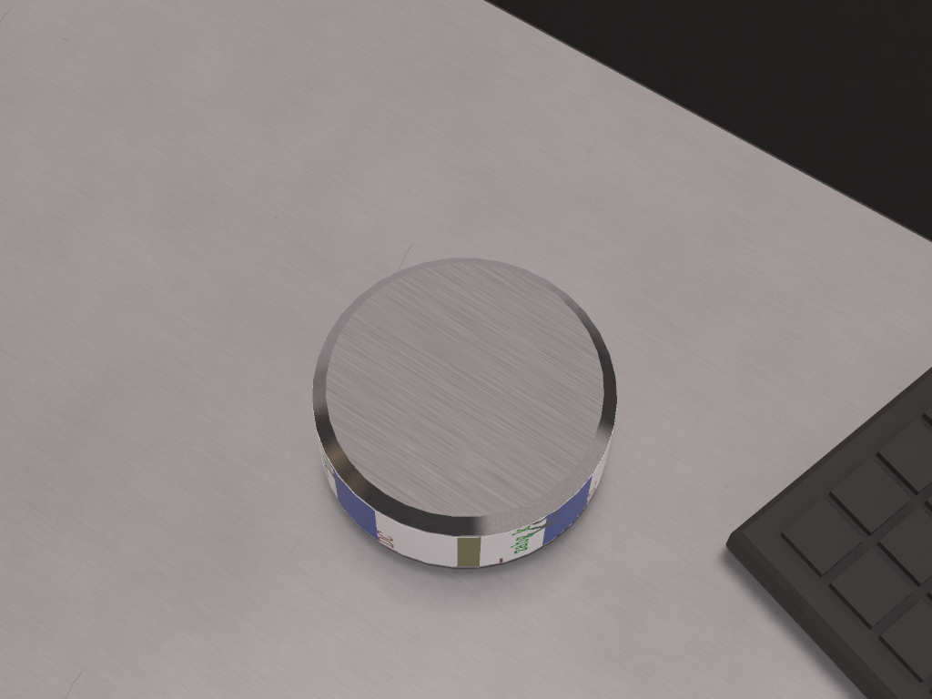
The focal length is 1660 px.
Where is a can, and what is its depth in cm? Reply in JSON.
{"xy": [464, 411], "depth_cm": 45.5}
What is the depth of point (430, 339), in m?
0.465
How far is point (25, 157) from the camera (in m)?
0.530
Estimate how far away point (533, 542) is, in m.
0.463
